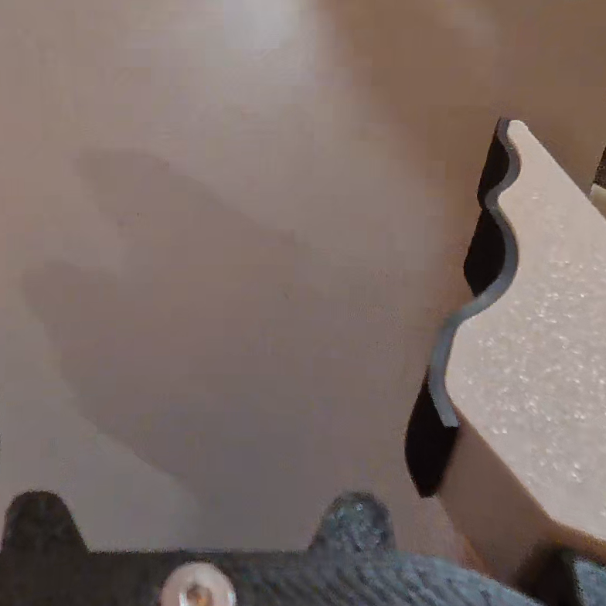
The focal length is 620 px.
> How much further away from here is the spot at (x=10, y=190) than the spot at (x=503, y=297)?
9.4 cm.
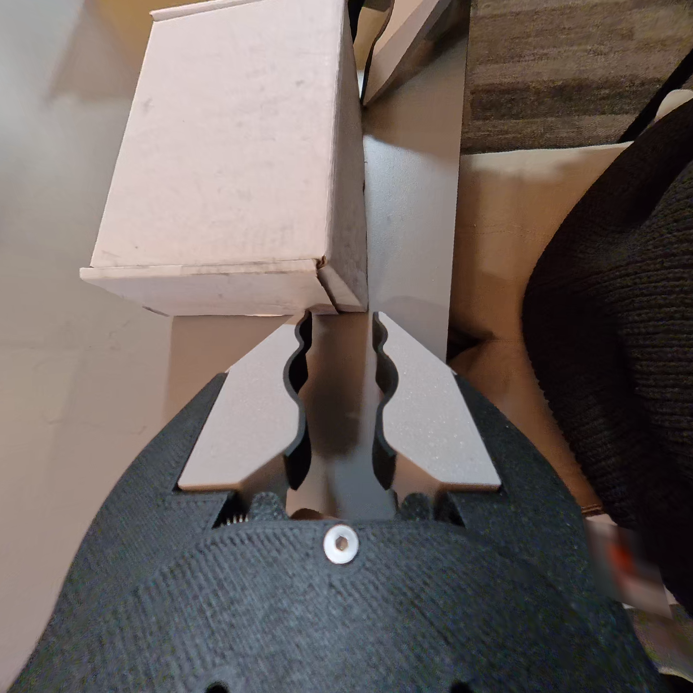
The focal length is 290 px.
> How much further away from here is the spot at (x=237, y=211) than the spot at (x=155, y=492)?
5.6 cm.
